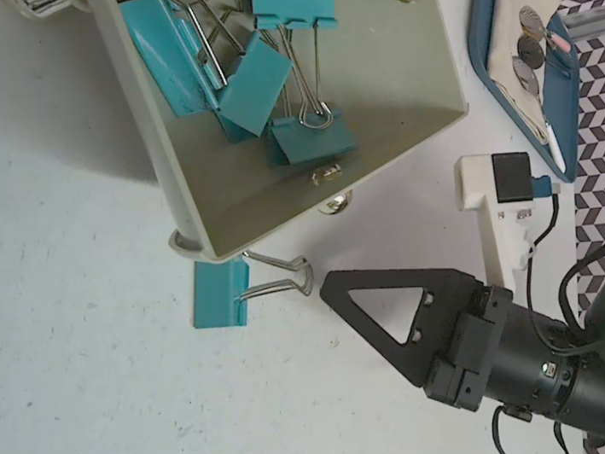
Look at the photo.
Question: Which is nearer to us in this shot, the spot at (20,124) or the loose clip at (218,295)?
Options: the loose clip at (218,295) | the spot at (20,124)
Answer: the spot at (20,124)

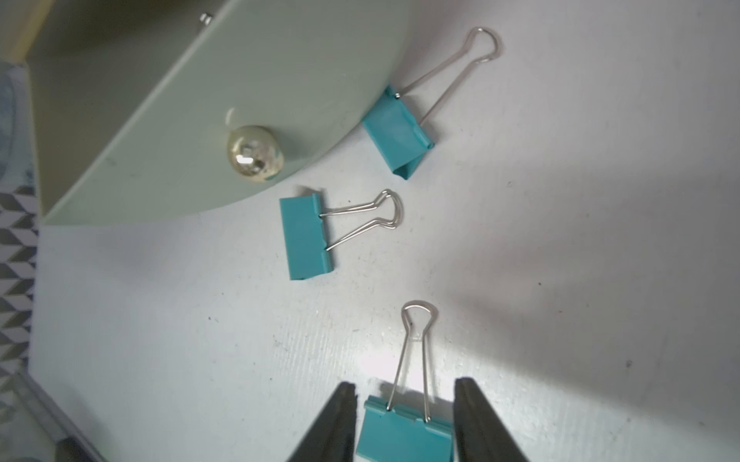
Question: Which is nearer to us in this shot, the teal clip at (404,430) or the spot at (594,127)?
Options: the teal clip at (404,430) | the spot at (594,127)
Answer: the spot at (594,127)

